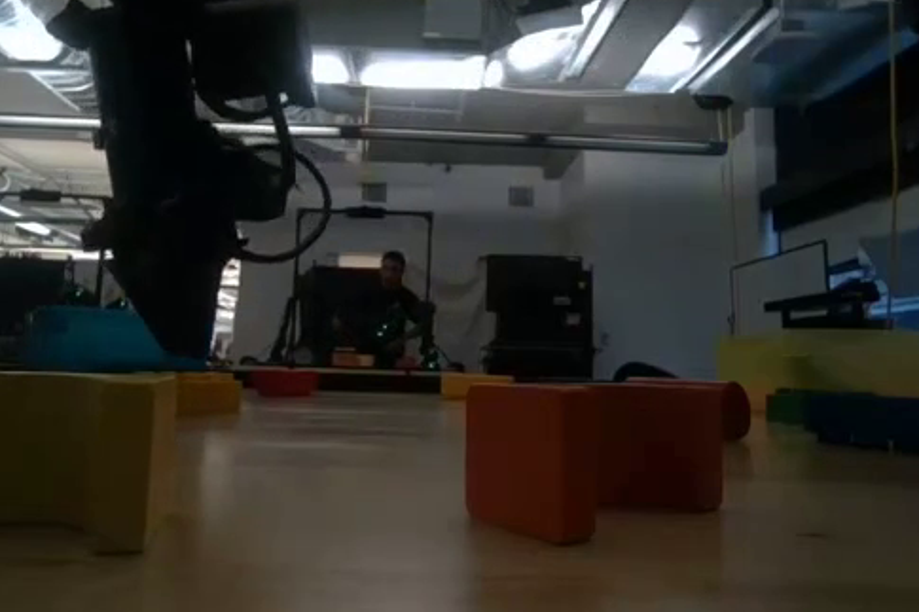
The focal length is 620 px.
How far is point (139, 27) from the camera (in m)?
0.358
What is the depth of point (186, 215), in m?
0.306
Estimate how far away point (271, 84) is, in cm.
37.5
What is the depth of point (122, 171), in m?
0.364
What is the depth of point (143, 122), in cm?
36.0
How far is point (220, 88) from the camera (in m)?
0.373
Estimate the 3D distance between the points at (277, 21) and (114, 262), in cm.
18.0
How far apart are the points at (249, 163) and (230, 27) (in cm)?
8.3
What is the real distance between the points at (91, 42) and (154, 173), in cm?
8.6
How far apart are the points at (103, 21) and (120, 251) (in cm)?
13.8
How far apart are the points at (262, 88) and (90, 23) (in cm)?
10.4
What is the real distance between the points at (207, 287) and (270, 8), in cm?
16.8
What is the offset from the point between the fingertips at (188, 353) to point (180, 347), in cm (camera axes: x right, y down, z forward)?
-1.0, -0.3, 1.2
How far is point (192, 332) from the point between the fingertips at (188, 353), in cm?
2.9
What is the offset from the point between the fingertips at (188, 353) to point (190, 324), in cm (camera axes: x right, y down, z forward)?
1.0, -1.9, -2.4
